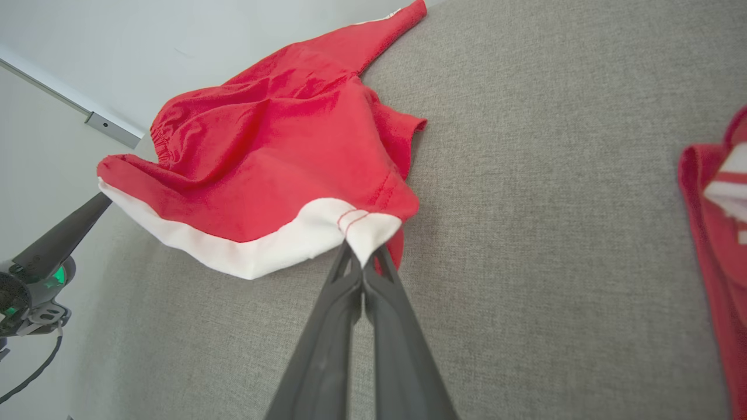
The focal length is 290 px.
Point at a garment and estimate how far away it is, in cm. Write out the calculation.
Position in the image: (273, 181)
Edges: (142, 225), (424, 125)
Span in the image = √((424 − 142)² + (225 − 125)²) = 299 px
Real span ≈ 20.2 cm
Depth = focal length × real span ÷ span in the image = 290 × 20.2 ÷ 299 = 19.6 cm
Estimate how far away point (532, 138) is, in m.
0.144
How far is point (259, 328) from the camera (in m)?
0.175
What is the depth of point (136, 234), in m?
0.311
